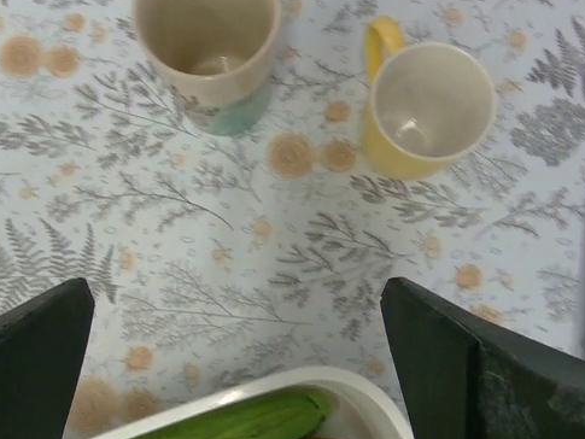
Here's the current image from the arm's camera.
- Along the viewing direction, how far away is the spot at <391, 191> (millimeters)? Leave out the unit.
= 444
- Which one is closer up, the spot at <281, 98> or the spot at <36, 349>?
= spot at <36, 349>
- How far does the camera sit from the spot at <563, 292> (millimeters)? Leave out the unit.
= 436
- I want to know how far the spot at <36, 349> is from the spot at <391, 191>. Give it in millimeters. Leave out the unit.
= 368
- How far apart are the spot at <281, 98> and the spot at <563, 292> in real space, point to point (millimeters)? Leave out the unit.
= 278
